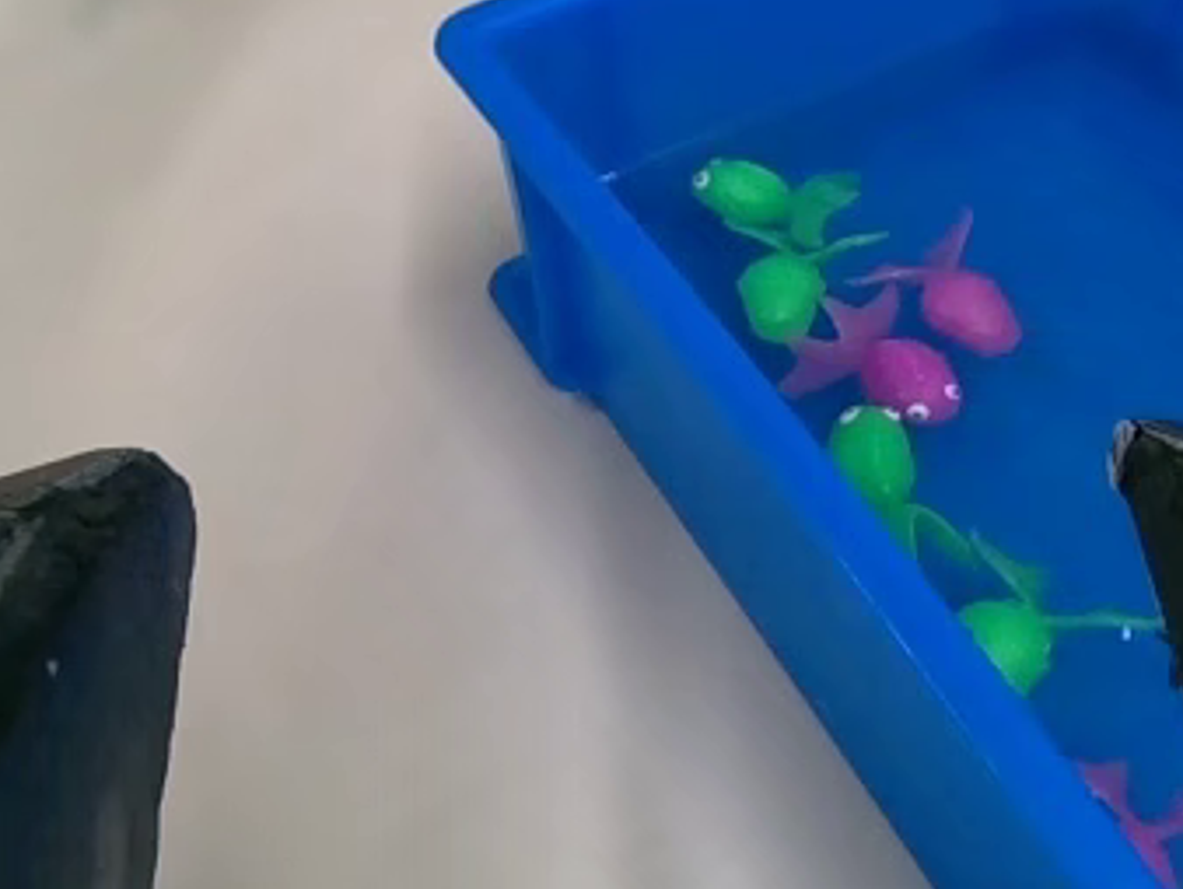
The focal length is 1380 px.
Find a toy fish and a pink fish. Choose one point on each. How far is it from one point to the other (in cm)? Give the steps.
Toy fish: at (747, 194), depth ≈ 30.2 cm
Pink fish: at (967, 306), depth ≈ 28.9 cm
Difference across the image ≈ 5.2 cm
Depth difference = 30.2 - 28.9 = 1.3 cm
Distance = √(difference across the image² + depth difference²) = √(5.2² + 1.3²) = 5.4 cm
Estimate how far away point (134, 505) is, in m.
0.09
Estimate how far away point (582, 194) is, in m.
0.25
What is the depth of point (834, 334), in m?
0.29
